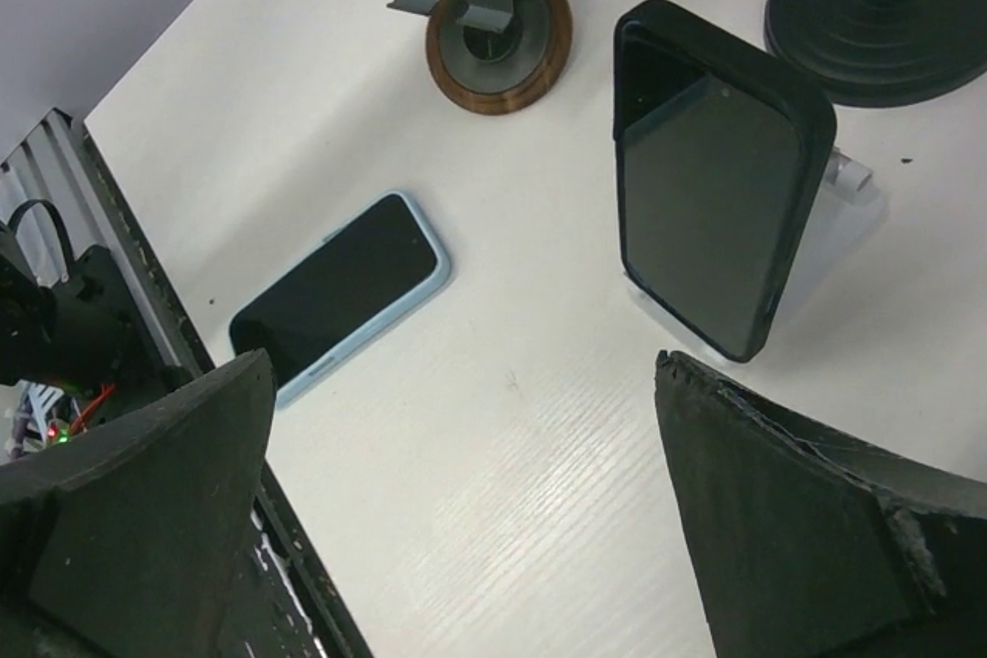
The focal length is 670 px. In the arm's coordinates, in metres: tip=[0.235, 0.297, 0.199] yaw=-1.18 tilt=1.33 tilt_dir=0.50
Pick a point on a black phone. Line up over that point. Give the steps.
Black phone: at (725, 121)
Going straight down, the gripper lands at: (632, 476)
Offset right in the image ≈ 0.063 m
Offset up in the image ≈ 0.078 m
Image right, in the arm's axes = (cos(yaw), sin(yaw)) = (cos(-1.18), sin(-1.18)) = (0.381, -0.925)
Image up, in the arm's axes = (-sin(yaw), cos(yaw)) = (0.925, 0.381)
Move = offset right × image right + offset up × image up = 0.063 × (0.381, -0.925) + 0.078 × (0.925, 0.381) = (0.096, -0.029) m
Target = tip + move = (0.235, 0.297) + (0.096, -0.029) = (0.331, 0.268) m
Length of the move = √(0.096² + (-0.029)²) = 0.100 m
Lined up before moving (within 0.02 m)? 0.100 ≥ 0.02, so no
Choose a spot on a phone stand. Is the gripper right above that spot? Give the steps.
Phone stand: at (847, 213)
Going straight down, the gripper lands at: (632, 476)
Offset right in the image ≈ 0.110 m
Offset up in the image ≈ 0.108 m
Image right, in the arm's axes = (cos(yaw), sin(yaw)) = (cos(-1.18), sin(-1.18)) = (0.381, -0.925)
Image up, in the arm's axes = (-sin(yaw), cos(yaw)) = (0.925, 0.381)
Move = offset right × image right + offset up × image up = 0.110 × (0.381, -0.925) + 0.108 × (0.925, 0.381) = (0.142, -0.061) m
Target = tip + move = (0.235, 0.297) + (0.142, -0.061) = (0.377, 0.236) m
Length of the move = √(0.142² + (-0.061)²) = 0.155 m
Lined up (within 0.02 m)? 0.155 ≥ 0.02, so no
